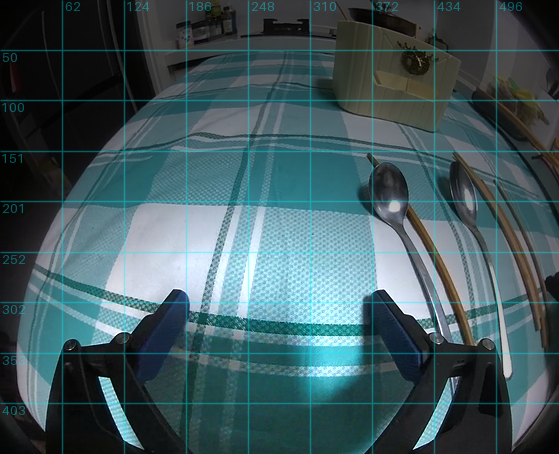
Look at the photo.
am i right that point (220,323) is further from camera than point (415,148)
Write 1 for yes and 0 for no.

0

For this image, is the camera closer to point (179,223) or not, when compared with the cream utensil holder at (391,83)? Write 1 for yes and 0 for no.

1

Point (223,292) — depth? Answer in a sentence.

Relative to the camera, point (223,292) sits at a depth of 11 cm.

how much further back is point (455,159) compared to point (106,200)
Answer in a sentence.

Point (455,159) is more remote from the camera than point (106,200) by 4 cm.

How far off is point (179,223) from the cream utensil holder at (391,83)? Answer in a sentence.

As the crow flies, the cream utensil holder at (391,83) to point (179,223) is 27 cm.

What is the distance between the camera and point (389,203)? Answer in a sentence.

From the lens, point (389,203) is about 13 cm away.

